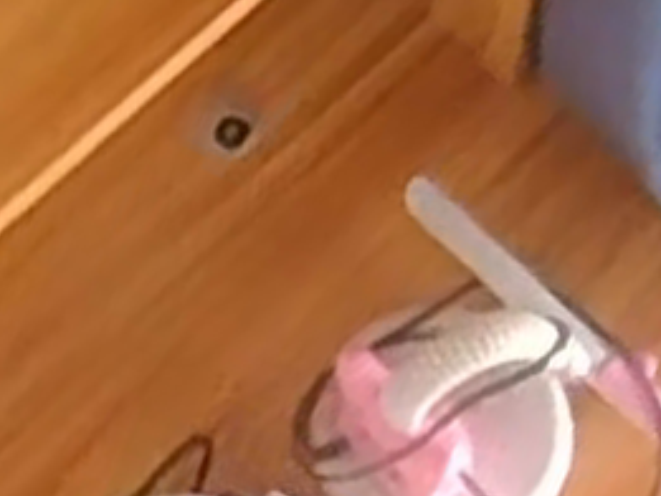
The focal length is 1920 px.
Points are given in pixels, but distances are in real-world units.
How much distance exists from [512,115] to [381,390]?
0.301 m

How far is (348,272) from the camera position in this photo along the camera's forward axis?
131.7cm

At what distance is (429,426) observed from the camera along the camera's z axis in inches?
42.82

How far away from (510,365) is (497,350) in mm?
15

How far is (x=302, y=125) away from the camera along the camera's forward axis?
1.348 metres

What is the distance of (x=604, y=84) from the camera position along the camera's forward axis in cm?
113.8

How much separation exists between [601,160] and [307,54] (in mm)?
218

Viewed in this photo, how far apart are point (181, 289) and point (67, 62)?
1.464 feet

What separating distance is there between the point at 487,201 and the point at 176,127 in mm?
219

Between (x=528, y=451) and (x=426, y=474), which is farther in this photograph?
(x=528, y=451)

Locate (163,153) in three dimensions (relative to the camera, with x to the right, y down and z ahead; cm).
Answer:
(-11.4, -6.4, 132.5)

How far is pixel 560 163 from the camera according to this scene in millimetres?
1335

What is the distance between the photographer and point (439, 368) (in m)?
1.093

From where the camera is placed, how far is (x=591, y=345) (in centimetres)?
112.7

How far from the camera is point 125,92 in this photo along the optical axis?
2.889ft

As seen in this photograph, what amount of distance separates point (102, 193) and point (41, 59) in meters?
0.443

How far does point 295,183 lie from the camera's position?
4.347 ft

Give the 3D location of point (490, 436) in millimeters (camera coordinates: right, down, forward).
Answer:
(103, 122, 1240)

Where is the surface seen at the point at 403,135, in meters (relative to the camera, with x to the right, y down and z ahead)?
(0.051, -0.077, 1.333)
